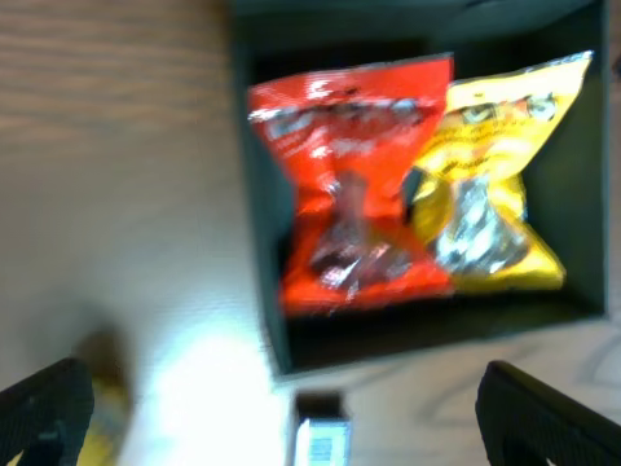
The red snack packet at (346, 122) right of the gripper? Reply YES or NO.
YES
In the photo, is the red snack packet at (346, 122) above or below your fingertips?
In the photo, the red snack packet at (346, 122) is above the fingertips.
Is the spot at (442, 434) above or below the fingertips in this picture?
In the picture, the spot at (442, 434) is below the fingertips.
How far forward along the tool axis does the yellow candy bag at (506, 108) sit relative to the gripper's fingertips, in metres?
Approx. 0.183 metres.
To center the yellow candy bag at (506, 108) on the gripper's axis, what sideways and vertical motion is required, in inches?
It's 5.2 inches right and 1.2 inches up.
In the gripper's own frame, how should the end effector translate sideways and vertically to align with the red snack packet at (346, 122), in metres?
Go 0.036 metres right and 0.025 metres up.
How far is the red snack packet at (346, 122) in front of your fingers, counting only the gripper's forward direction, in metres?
0.166 metres ahead.
